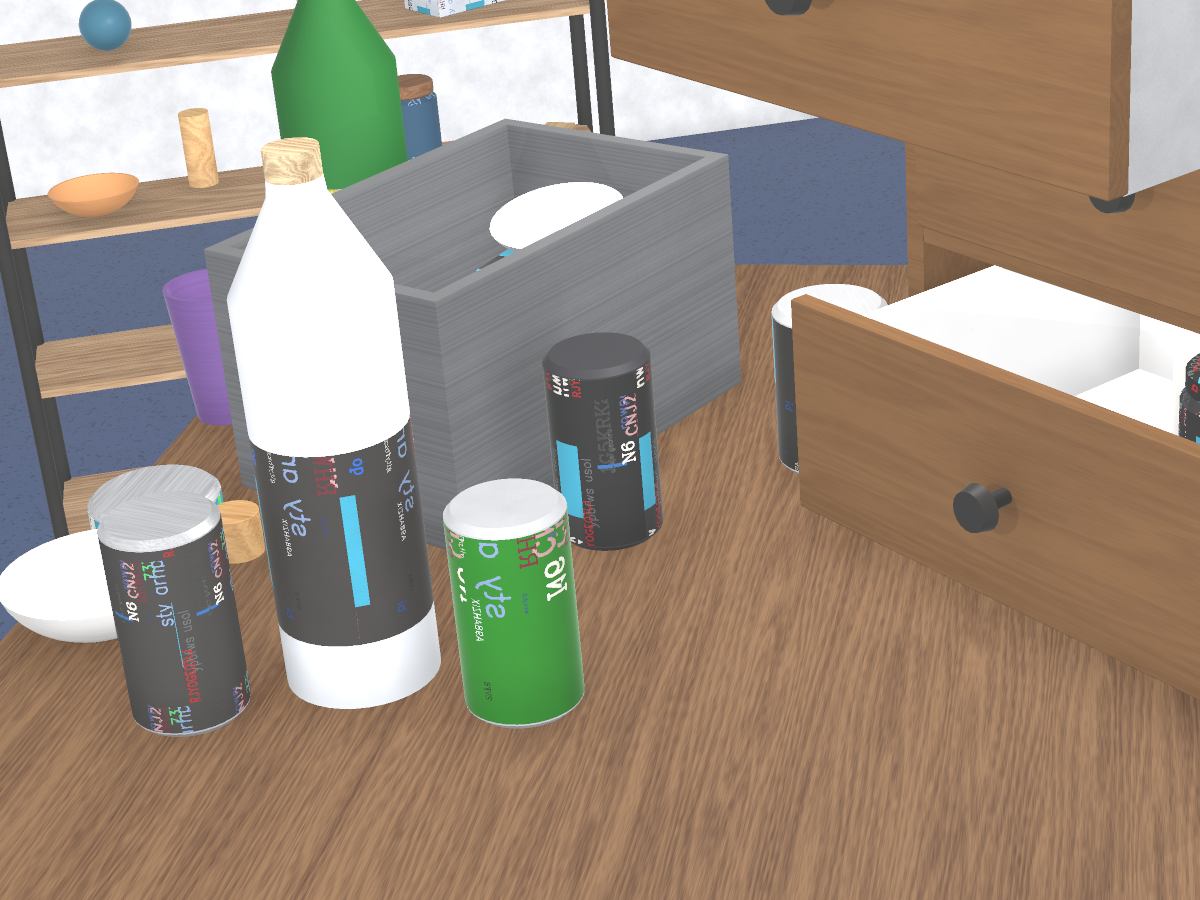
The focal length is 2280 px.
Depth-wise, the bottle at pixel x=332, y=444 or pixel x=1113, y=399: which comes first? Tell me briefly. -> The nearer one is the bottle at pixel x=332, y=444.
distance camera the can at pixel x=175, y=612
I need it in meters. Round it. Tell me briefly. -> It's about 1.2 m away.
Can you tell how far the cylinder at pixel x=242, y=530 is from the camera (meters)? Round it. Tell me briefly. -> About 1.4 m.
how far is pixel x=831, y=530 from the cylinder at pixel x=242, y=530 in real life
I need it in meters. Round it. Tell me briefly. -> ~0.4 m
